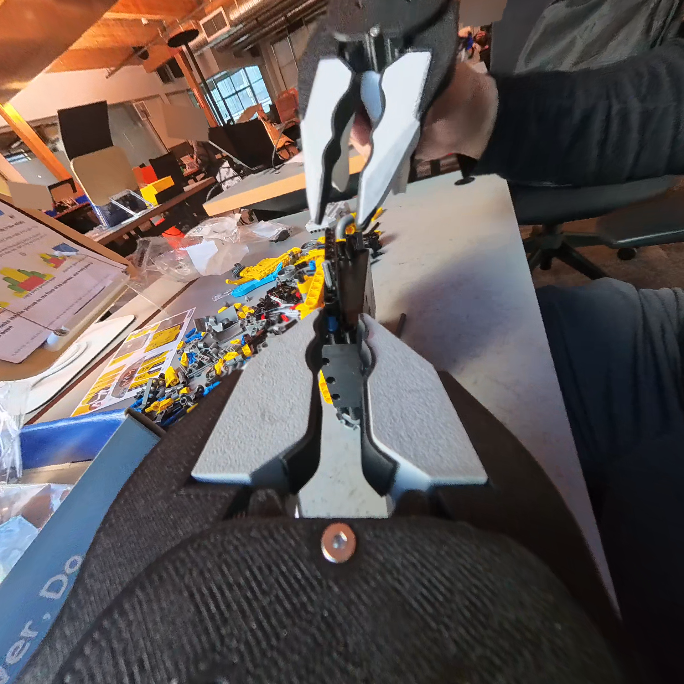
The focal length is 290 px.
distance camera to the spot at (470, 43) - 128.4 centimeters
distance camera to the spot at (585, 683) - 3.7 centimeters
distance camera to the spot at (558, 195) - 83.5 centimeters
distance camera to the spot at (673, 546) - 18.5 centimeters
